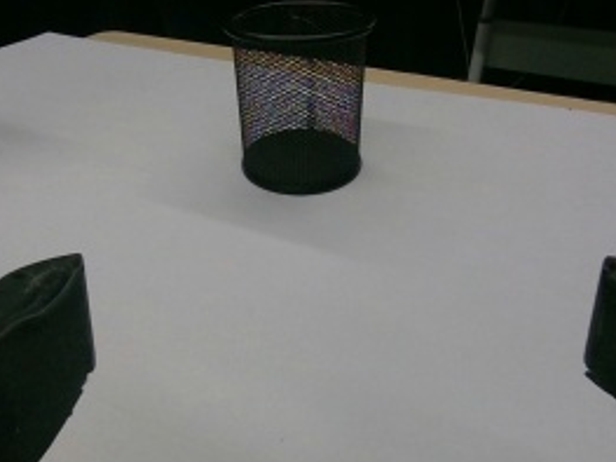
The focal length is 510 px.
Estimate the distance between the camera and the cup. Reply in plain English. The cup sits about 0.27 metres away.
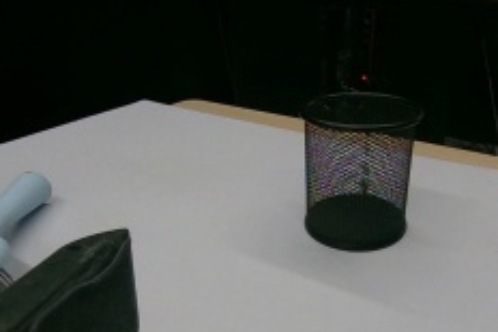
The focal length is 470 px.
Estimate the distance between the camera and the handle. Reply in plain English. The handle sits about 0.39 metres away.
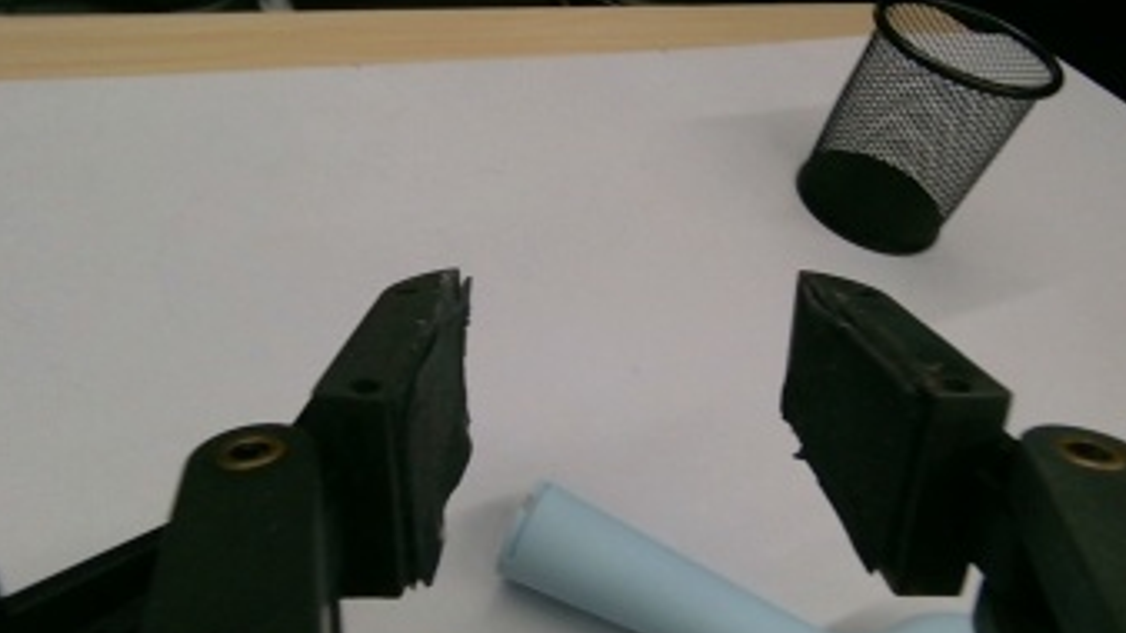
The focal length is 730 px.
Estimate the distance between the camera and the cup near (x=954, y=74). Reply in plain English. The cup near (x=954, y=74) sits about 0.31 metres away.
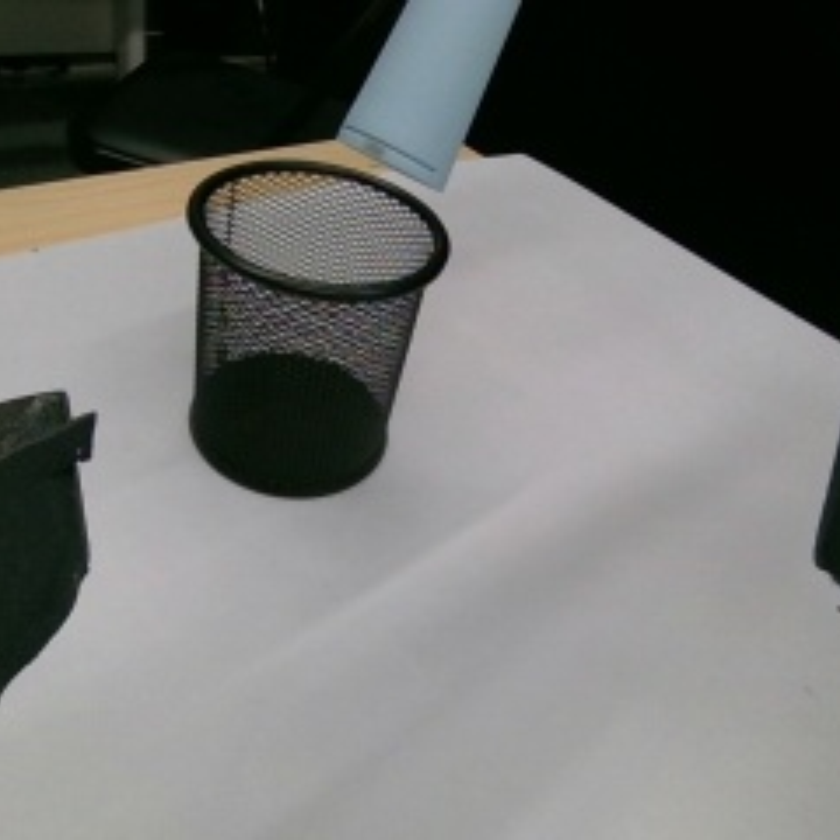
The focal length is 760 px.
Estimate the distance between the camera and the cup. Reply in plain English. The cup sits about 0.31 metres away.
